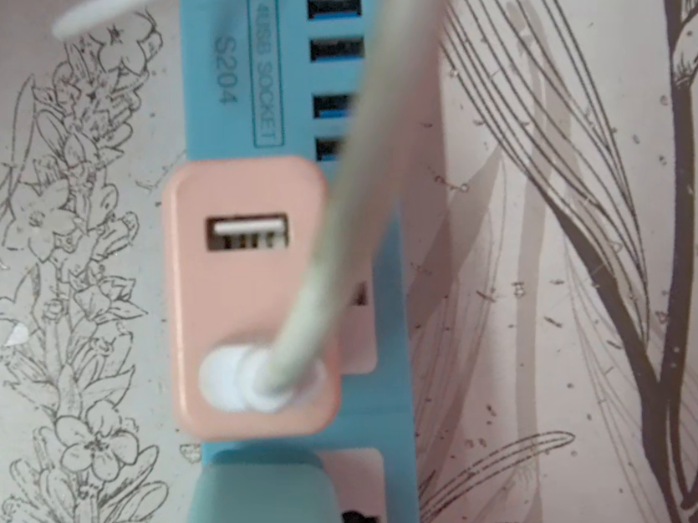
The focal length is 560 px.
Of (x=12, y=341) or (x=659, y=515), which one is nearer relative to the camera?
(x=12, y=341)

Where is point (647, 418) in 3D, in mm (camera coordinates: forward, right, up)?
(172, 82, -42)

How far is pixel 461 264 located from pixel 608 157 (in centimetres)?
5.1

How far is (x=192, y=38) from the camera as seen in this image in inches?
4.81

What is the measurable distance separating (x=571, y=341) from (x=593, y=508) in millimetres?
44

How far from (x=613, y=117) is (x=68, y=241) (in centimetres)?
15.9

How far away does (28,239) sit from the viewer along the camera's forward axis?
0.487ft

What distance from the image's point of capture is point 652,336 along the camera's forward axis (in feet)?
0.572

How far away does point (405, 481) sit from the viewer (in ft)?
0.389

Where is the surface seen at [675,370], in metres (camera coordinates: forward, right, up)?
(0.175, 0.090, -0.029)

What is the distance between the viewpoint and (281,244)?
0.090 meters

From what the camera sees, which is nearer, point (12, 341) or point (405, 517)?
point (405, 517)

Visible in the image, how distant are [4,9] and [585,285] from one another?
0.182 m

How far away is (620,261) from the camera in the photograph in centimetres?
17.5

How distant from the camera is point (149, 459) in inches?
5.87

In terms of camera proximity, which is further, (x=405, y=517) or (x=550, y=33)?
(x=550, y=33)

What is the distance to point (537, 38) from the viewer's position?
176 mm

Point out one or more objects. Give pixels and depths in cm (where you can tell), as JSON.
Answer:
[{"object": "teal charger block", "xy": [255, 510], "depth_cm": 8.3}, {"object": "blue power strip", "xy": [221, 58], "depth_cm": 12.2}, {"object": "pink charger block", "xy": [245, 283], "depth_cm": 8.9}, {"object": "white cable", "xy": [369, 144]}]
